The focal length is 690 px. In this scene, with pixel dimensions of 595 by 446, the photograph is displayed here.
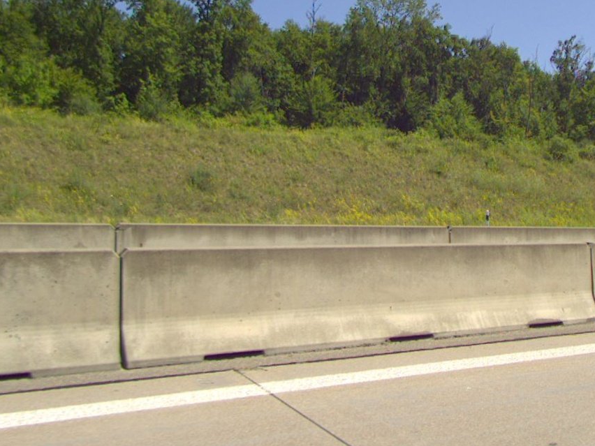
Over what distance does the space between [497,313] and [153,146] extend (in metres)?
29.1

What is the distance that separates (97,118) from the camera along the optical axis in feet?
117

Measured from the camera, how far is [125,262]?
6.34 meters

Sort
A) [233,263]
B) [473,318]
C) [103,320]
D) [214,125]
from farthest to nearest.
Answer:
[214,125] → [473,318] → [233,263] → [103,320]

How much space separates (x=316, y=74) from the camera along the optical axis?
6493 centimetres

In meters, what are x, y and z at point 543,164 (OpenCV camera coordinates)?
(17.09, -3.89, 46.16)

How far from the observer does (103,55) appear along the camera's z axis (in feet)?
220

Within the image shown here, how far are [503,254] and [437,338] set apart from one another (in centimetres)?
167

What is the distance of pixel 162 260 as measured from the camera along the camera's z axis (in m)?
6.49

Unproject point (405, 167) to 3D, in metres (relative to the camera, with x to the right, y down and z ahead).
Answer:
(6.49, -3.24, 40.76)

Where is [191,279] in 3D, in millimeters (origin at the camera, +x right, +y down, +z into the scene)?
(-975, 506, 6596)

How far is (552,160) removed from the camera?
156ft

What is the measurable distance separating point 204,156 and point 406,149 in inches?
525

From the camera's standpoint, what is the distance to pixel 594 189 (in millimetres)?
45616

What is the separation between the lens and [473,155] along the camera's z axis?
146 ft

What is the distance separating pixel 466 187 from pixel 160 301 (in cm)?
3617

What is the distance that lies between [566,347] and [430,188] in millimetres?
32848

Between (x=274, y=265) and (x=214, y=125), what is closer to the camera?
(x=274, y=265)

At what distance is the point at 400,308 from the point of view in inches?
295

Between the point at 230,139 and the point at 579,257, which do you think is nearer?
the point at 579,257

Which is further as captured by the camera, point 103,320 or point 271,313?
point 271,313

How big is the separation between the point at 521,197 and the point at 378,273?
36339 mm

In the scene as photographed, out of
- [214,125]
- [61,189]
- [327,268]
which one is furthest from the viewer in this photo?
[214,125]
